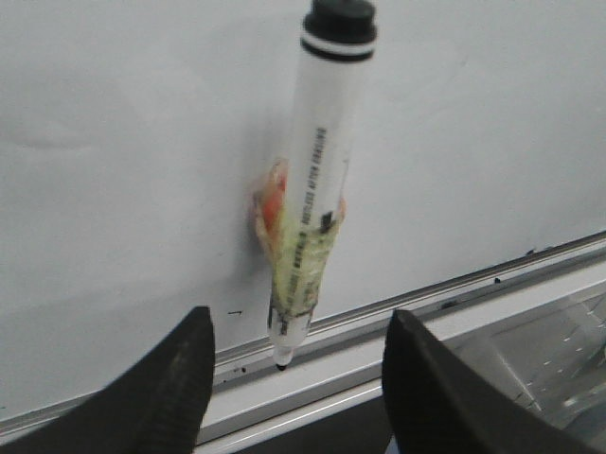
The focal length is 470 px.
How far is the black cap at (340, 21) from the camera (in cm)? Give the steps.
Physical size: about 1.4 cm
Opposite edges: (304, 21), (372, 21)
Size in the image = 372 - 304 = 68 px
Depth = focal length * physical size / size in the image = 470 * 1.4 / 68 = 9.7 cm
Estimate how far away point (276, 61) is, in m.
0.12
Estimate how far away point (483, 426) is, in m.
0.07
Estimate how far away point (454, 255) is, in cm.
22.0
